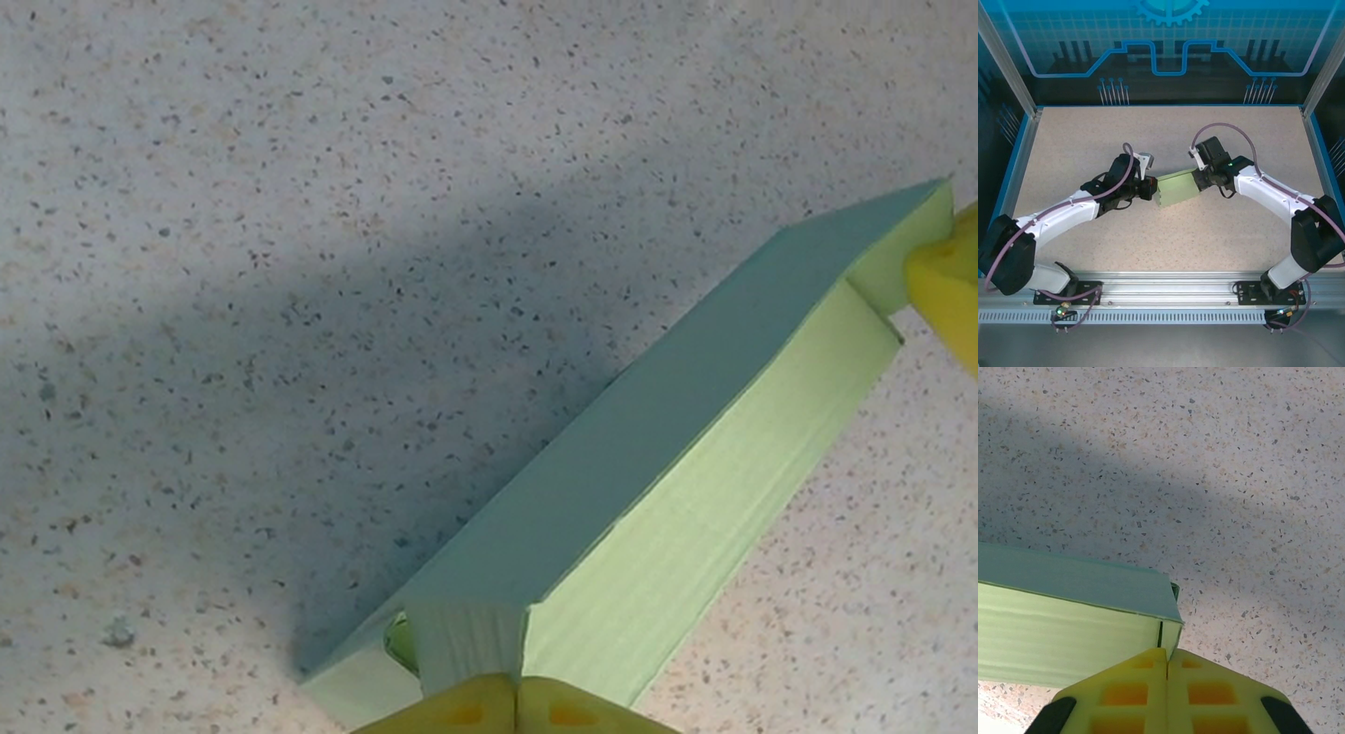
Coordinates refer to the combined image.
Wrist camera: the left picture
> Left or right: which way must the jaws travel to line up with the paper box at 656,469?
Going by the photo, right.
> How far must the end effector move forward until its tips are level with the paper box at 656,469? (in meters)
The paper box at 656,469 is 0.054 meters ahead.
